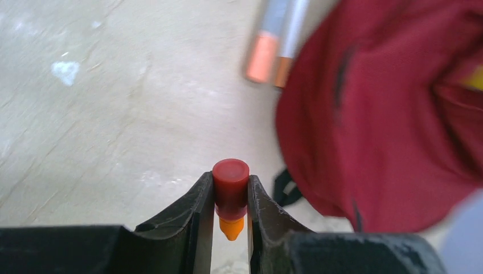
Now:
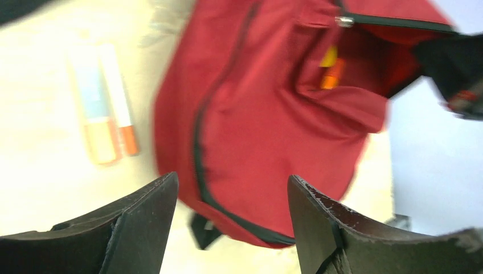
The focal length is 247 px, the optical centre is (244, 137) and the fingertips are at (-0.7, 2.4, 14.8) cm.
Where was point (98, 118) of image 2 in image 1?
[271, 34]
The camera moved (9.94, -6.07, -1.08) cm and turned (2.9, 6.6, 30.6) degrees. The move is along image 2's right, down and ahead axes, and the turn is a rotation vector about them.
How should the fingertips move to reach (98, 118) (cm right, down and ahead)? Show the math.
In image 1: (271, 34)
Lens distortion: small
Corrected for the turn = (271, 34) rotated by (-2.9, -6.6, -30.6) degrees = (191, 55)
Parallax in x = 191 - 98 = 93 px
Pixels from centre = 191 - 244 = -53 px
Depth = (focal length · move right - pixels from centre · move ahead) / parallax = (247 · 9.94 - (-53) · (-1.08)) / 93 = (2455.18 - 57.24) / 93 = 2397.94 / 93 = 25.8 cm
Right of the camera ≈ -15.5 cm
Down from the camera ≈ -2.1 cm
From the fingertips = (right, down, depth) - fingertips = (-15.5, -2.1, 25.8) - (-0.7, 2.4, 14.8) = (-14.8, -4.5, 11.0) cm
Between the fingers? no
